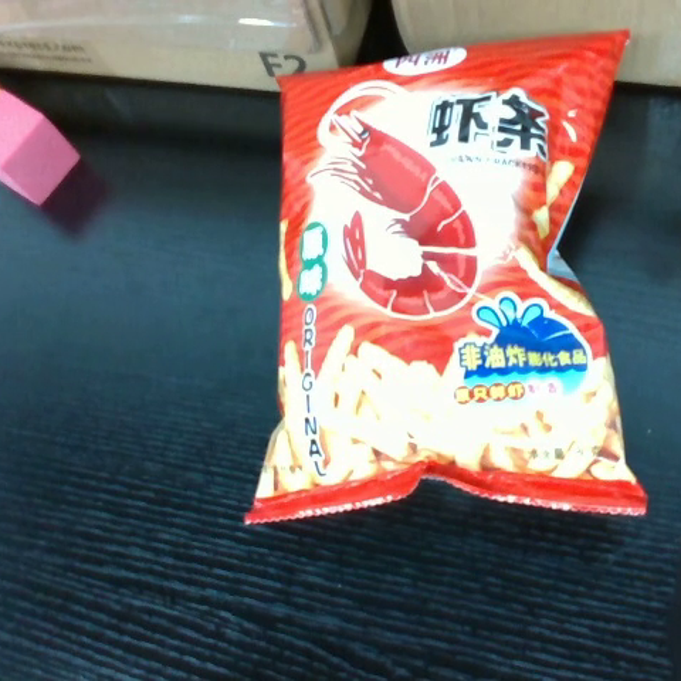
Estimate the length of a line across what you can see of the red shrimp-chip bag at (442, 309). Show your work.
True size ~ 18.8 cm
Edges: (436, 51), (446, 479)
Apparent size = sqrt((446 - 436)**2 + (479 - 51)**2) = 428 px
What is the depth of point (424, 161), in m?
0.352
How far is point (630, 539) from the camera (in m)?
0.356
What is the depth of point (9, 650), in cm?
37.9
